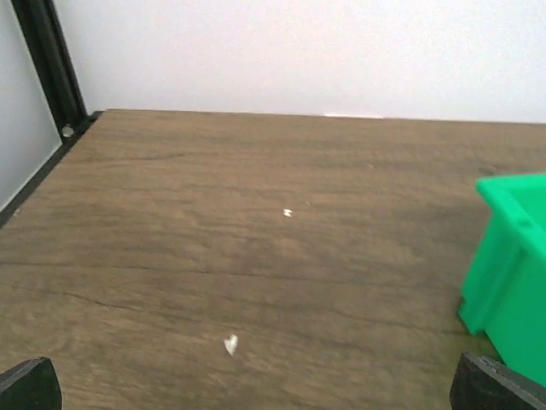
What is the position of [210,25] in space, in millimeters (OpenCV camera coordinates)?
(-65, -182, 439)

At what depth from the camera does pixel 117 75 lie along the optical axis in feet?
1.578

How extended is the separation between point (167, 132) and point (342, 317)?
0.278 metres

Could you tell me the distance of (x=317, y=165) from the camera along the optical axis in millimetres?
379

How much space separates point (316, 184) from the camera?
1.168 ft

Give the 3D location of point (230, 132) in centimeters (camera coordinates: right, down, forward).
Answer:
(-4.3, -7.3, 43.1)

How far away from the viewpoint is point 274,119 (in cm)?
45.4

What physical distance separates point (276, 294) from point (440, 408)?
10.7 centimetres

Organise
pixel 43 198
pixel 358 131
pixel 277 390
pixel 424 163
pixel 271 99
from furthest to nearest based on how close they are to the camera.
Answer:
1. pixel 271 99
2. pixel 358 131
3. pixel 424 163
4. pixel 43 198
5. pixel 277 390

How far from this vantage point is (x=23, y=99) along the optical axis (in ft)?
1.419

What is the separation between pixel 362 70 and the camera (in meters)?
0.453

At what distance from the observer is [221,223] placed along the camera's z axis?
31.8cm

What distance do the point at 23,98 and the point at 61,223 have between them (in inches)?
7.60

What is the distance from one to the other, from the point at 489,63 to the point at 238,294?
0.353 metres

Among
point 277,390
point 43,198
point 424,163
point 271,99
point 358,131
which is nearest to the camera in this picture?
point 277,390

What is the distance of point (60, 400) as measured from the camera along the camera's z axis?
0.303 feet

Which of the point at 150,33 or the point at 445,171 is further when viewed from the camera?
the point at 150,33

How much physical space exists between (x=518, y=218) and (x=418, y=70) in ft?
0.957

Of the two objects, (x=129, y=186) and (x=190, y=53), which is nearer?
(x=129, y=186)

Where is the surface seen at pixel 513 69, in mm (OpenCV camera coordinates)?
(240, -135, 439)

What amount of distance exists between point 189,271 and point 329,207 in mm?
120

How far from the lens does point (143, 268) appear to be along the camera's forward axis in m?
0.281

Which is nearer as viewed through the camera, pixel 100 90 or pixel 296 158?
pixel 296 158
